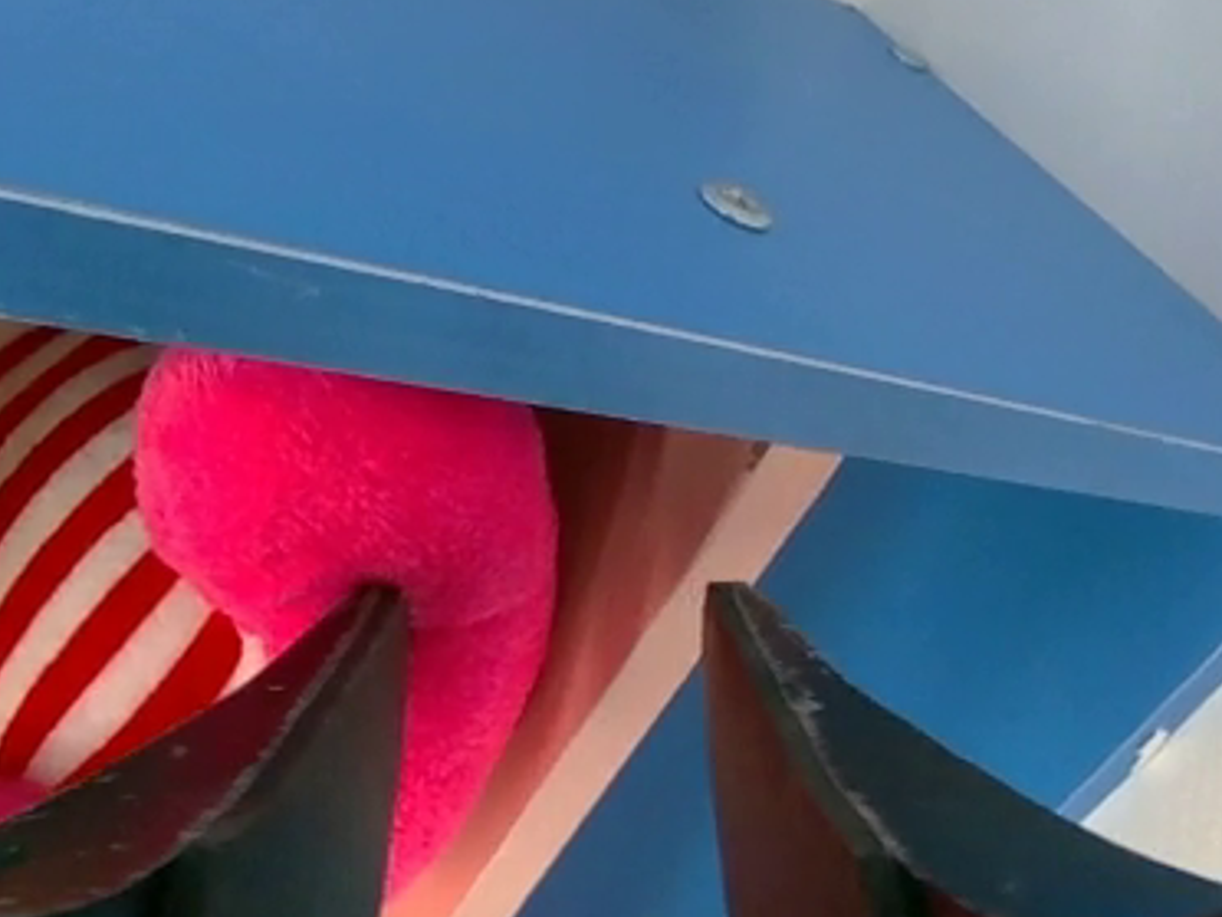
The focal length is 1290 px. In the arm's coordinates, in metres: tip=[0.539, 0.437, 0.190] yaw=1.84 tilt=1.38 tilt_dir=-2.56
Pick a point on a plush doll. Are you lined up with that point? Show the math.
Plush doll: at (113, 520)
Where the gripper would land, going straight down: (552, 606)
Offset right in the image ≈ -0.037 m
Offset up in the image ≈ 0.012 m
Image right, in the arm's axes = (cos(yaw), sin(yaw)) = (cos(1.84), sin(1.84)) = (-0.266, 0.964)
Image up, in the arm's axes = (-sin(yaw), cos(yaw)) = (-0.964, -0.266)
Move = offset right × image right + offset up × image up = -0.037 × (-0.266, 0.964) + 0.012 × (-0.964, -0.266) = (-0.002, -0.039) m
Target = tip + move = (0.539, 0.437) + (-0.002, -0.039) = (0.537, 0.398) m
Distance to move = √((-0.002)² + (-0.039)²) = 0.039 m
Lined up (within 0.02 m)? 0.039 ≥ 0.02, so no
